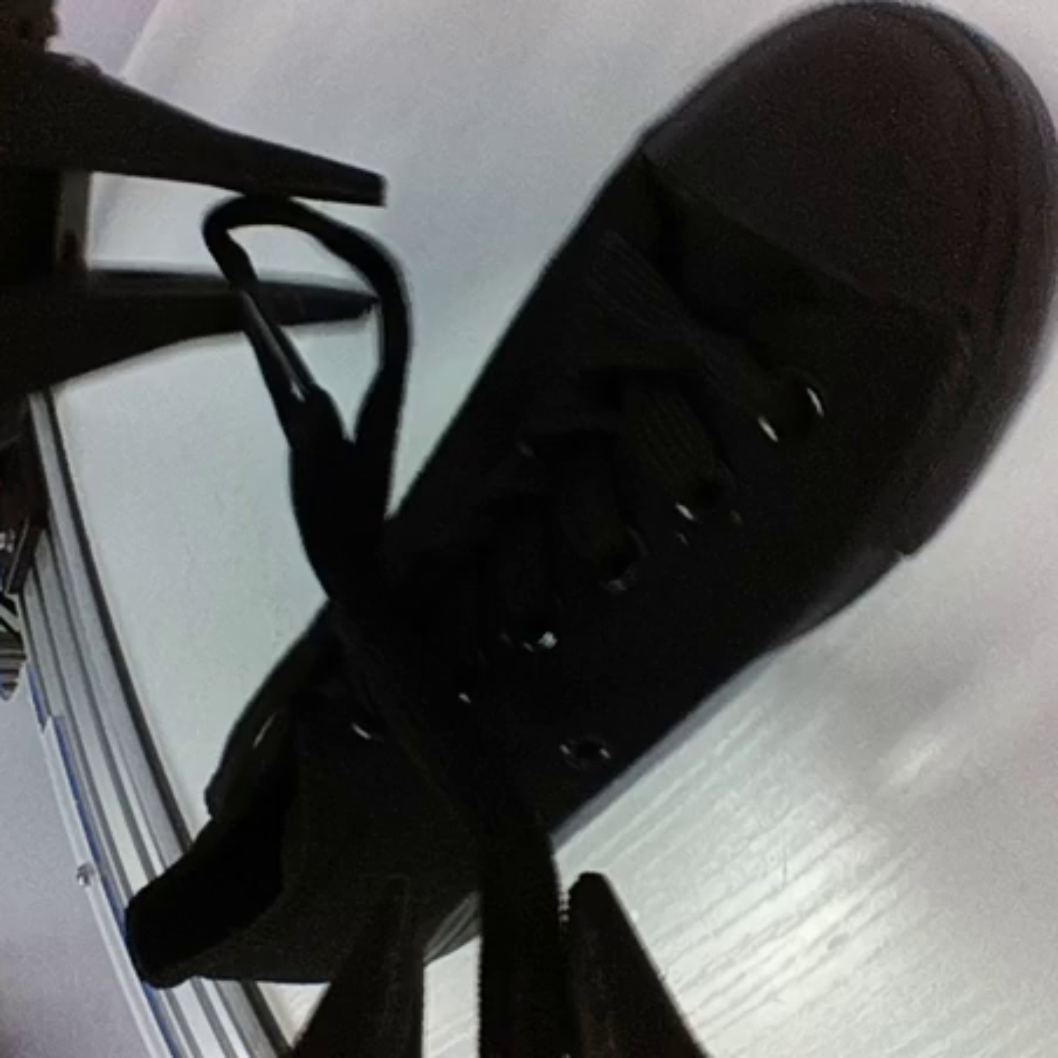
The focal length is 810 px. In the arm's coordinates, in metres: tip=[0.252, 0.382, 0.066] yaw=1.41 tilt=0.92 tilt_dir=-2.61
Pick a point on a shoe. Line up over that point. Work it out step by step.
Shoe: at (761, 373)
Where the gripper would land: (738, 810)
Error right in the image ≈ 0.028 m
Error up in the image ≈ 0.068 m
Image right, in the arm's axes = (cos(yaw), sin(yaw)) = (cos(1.41), sin(1.41)) = (0.160, 0.987)
Image up, in the arm's axes = (-sin(yaw), cos(yaw)) = (-0.987, 0.160)
Move = error right × image right + error up × image up = 0.028 × (0.160, 0.987) + 0.068 × (-0.987, 0.160) = (-0.063, 0.039) m
New position = tip + move = (0.252, 0.382) + (-0.063, 0.039) = (0.189, 0.421) m
Length of the move = √((-0.063)² + 0.039²) = 0.074 m
Already lined up (within 0.02 m)? 0.074 ≥ 0.02, so no
